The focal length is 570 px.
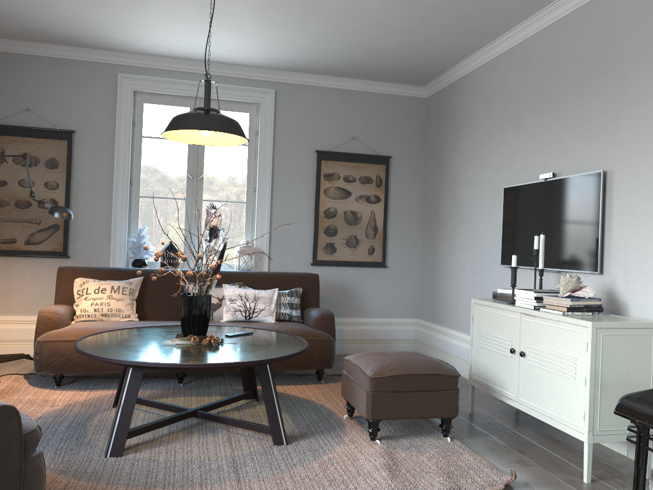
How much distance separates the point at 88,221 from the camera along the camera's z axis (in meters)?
5.09

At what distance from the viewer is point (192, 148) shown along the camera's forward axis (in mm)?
5354

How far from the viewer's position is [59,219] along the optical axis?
5.00 meters

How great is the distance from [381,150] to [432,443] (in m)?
3.38

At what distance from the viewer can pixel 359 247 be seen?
568 cm

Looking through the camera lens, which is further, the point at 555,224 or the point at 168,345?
the point at 555,224

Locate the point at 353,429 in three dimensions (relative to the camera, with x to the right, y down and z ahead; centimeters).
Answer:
(16, 108, 326)

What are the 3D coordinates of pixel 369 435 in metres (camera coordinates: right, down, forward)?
(0.23, 1.04, 3.04)

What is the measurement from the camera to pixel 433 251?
5591 millimetres

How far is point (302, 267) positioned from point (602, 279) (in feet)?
9.58

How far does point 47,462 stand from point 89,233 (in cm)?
284

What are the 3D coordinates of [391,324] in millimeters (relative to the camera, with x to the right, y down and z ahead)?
(667, 847, 5767)

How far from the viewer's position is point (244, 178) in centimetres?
548

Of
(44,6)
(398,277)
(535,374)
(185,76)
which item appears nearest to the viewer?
(535,374)

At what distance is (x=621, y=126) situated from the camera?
3222 millimetres

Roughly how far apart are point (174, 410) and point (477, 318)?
197 centimetres

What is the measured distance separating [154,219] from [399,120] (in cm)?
263

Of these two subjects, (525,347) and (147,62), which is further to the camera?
(147,62)

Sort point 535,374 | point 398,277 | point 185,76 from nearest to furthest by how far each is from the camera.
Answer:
point 535,374, point 185,76, point 398,277

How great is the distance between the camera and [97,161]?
16.8 feet

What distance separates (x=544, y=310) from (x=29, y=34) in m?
4.53

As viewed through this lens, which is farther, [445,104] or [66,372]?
[445,104]

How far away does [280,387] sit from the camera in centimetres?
417
